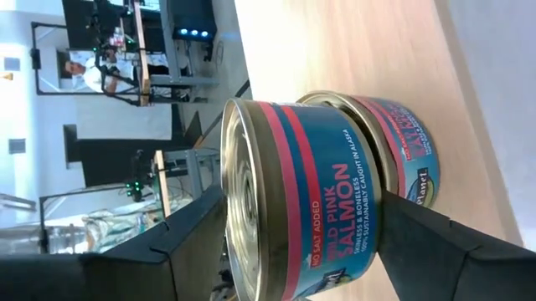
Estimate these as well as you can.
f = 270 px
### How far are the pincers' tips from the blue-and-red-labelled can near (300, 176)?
1.1 inches.

